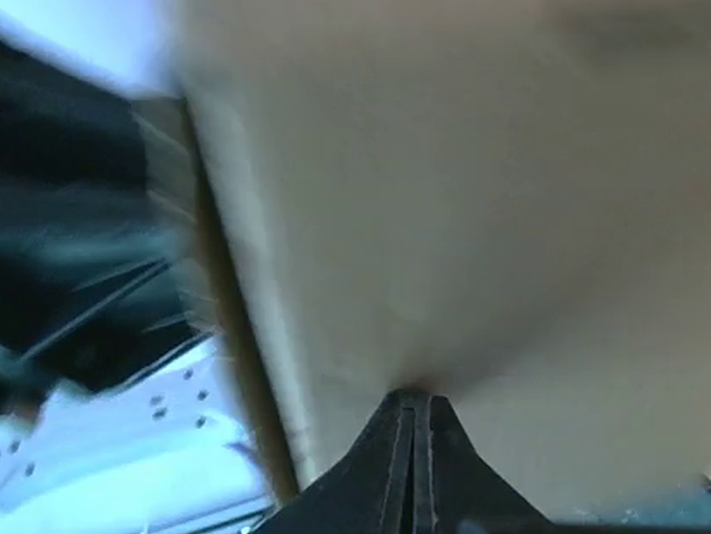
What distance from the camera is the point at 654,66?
0.331ft

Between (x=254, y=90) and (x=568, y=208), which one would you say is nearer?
(x=254, y=90)

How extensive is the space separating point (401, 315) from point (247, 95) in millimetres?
49

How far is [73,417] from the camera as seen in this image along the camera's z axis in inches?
19.45

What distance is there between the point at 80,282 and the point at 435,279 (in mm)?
96

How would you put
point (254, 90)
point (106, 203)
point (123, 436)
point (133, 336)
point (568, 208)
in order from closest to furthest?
point (254, 90)
point (568, 208)
point (106, 203)
point (133, 336)
point (123, 436)

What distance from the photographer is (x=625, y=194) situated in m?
0.116

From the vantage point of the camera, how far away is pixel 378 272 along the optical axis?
4.64 inches

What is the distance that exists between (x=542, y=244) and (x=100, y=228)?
9.4 centimetres

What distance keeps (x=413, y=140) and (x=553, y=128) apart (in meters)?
0.020

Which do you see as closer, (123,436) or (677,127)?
(677,127)

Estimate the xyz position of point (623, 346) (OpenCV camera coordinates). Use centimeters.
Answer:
(5.6, 1.6, 15.0)

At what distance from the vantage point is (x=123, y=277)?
17.7 cm

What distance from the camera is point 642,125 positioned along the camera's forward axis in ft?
0.351

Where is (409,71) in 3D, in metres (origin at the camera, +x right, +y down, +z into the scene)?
(0.007, -0.024, 0.095)

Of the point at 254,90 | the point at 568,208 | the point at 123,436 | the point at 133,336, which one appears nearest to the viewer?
the point at 254,90

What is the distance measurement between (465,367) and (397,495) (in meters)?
0.055

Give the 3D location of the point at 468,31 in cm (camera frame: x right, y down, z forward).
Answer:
(1.4, -2.9, 9.3)

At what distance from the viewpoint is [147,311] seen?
18.8 centimetres

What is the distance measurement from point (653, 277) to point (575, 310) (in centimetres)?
1.6

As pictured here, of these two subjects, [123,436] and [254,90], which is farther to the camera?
[123,436]

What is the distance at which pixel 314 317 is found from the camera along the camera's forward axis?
4.84 inches

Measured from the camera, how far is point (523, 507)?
83 mm
